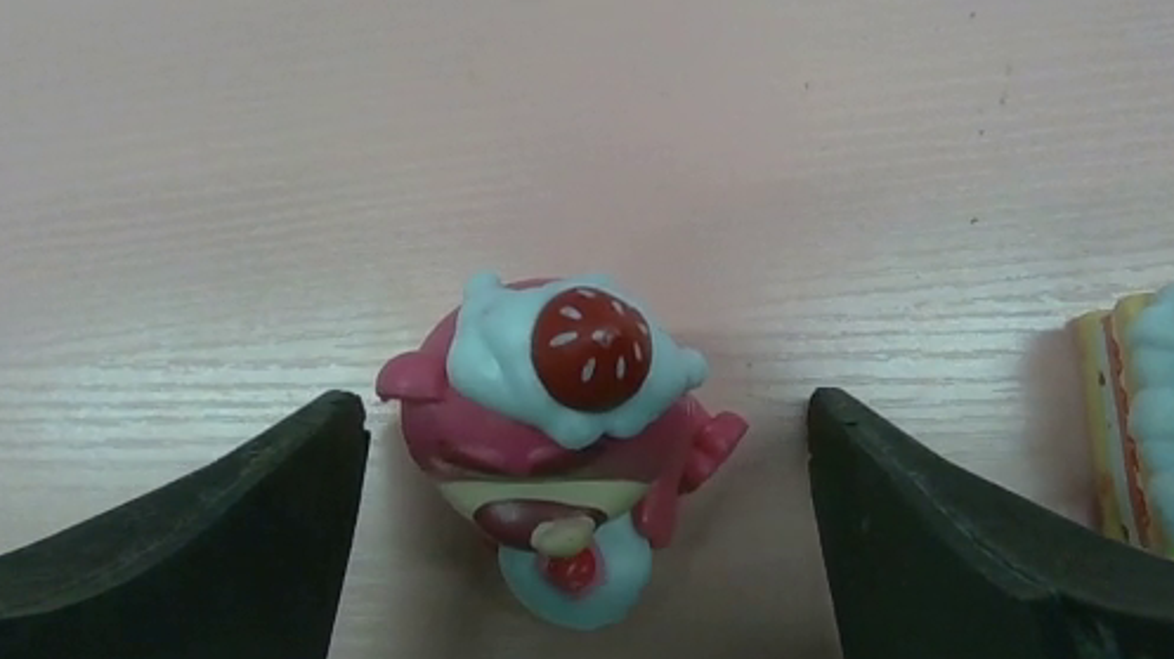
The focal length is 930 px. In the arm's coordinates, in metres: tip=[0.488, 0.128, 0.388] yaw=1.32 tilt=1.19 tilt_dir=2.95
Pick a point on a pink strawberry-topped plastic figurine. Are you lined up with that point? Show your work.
Pink strawberry-topped plastic figurine: at (553, 419)
Where the gripper would land if it went straight down: (582, 410)
Gap right in the picture ≈ 0.006 m, after correcting for the viewing angle (in raw pixels, the point is left of the landing spot)
Gap up in the picture ≈ -0.010 m
Picture right, in the arm's axes = (cos(yaw), sin(yaw)) = (cos(1.32), sin(1.32)) = (0.248, 0.969)
Picture up, in the arm's axes = (-sin(yaw), cos(yaw)) = (-0.969, 0.248)
Move = gap right · picture right + gap up · picture up = 0.006 · (0.248, 0.969) + (-0.010) · (-0.969, 0.248) = (0.011, 0.003) m
Goal = tip + move = (0.488, 0.128) + (0.011, 0.003) = (0.499, 0.131) m
Length of the move = √(0.011² + 0.003²) = 0.011 m
Lined up (within 0.02 m)? 0.011 < 0.02, so yes
